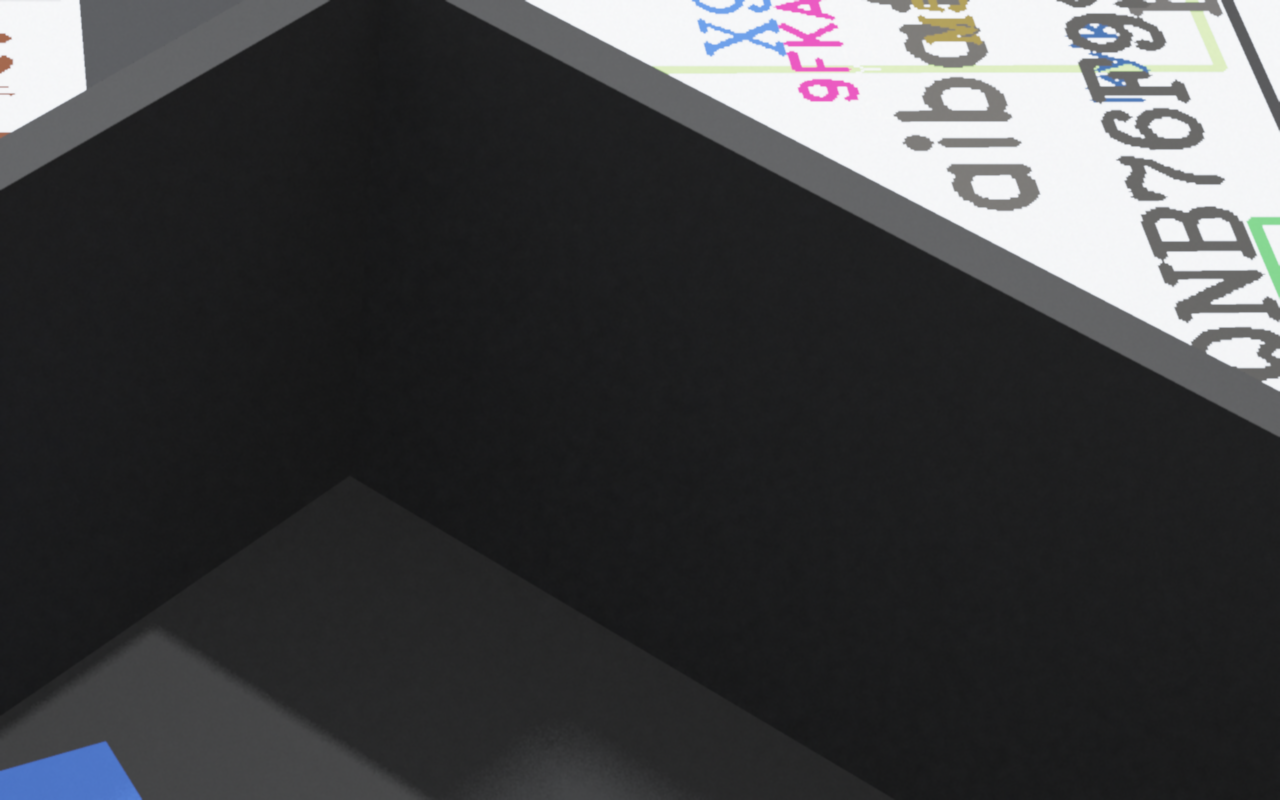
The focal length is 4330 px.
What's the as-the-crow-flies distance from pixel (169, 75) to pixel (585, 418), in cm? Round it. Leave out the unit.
11
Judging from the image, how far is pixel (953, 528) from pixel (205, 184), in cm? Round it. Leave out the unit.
14
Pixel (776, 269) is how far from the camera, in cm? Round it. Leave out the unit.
74
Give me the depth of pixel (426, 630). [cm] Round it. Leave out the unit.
81
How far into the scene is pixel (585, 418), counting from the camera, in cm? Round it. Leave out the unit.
79
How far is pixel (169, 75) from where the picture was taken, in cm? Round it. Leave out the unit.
74
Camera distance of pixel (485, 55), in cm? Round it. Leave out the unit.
76
